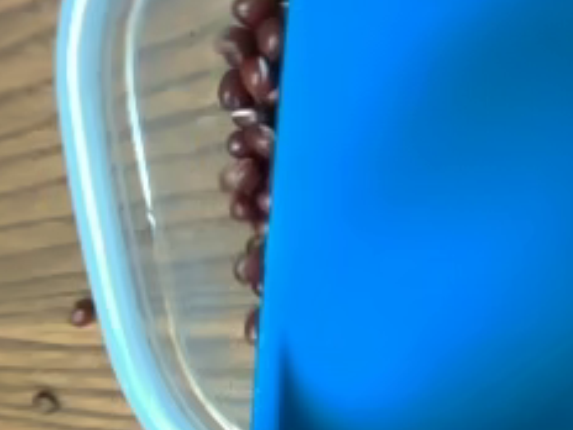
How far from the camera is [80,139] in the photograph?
127 mm

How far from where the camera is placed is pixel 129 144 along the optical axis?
0.431 ft

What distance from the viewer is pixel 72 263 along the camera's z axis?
0.223m

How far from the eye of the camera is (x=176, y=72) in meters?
0.137

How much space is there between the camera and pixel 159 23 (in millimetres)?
130

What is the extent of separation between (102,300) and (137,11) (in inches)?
1.82

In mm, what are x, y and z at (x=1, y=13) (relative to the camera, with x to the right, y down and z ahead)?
(-76, -53, 217)

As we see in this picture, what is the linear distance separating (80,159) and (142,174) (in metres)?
0.011

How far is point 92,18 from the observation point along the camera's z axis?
0.406 ft

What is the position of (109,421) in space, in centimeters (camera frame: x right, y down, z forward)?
(-5.2, 6.1, 22.9)

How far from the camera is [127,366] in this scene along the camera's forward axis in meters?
0.132

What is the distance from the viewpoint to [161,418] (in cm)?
13.2

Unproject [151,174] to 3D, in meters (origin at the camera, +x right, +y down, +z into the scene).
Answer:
(-0.023, -0.007, 0.135)

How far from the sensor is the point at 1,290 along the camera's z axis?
0.771 feet
